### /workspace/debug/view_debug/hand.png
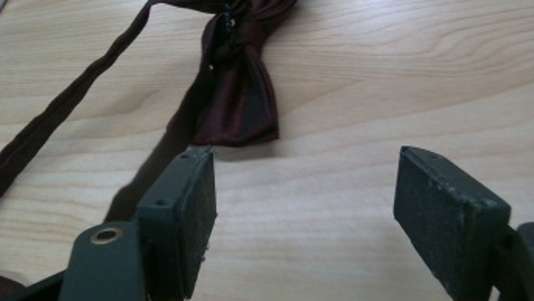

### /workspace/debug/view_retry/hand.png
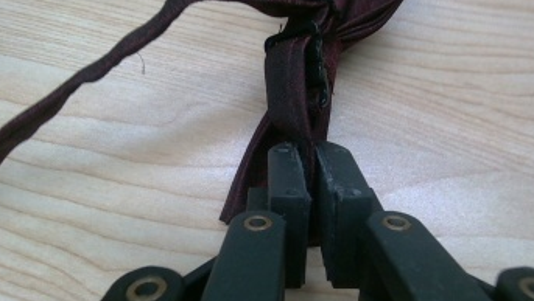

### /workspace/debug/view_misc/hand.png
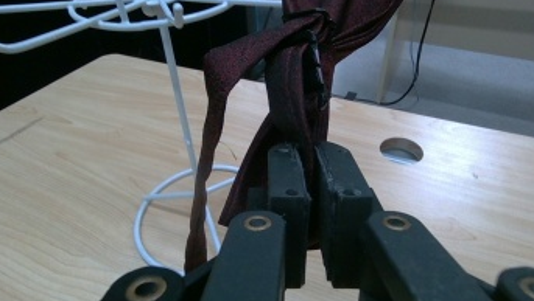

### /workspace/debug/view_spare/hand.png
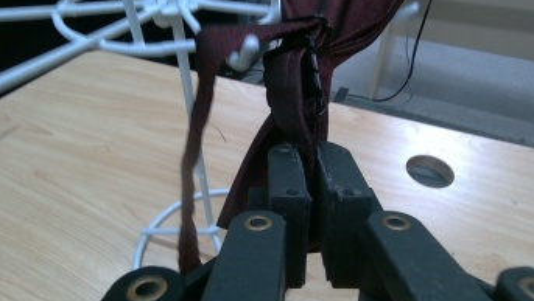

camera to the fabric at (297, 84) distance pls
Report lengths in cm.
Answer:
9.6 cm
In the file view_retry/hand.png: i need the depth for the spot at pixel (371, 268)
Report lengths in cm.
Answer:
7.0 cm
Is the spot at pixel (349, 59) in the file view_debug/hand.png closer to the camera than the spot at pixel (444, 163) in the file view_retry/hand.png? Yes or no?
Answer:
No
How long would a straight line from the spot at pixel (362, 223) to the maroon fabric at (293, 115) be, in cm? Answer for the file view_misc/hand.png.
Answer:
3.8 cm
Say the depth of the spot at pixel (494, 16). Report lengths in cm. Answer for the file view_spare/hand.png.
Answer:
118.7 cm
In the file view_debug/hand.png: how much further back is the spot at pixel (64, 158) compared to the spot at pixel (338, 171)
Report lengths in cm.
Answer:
3.7 cm
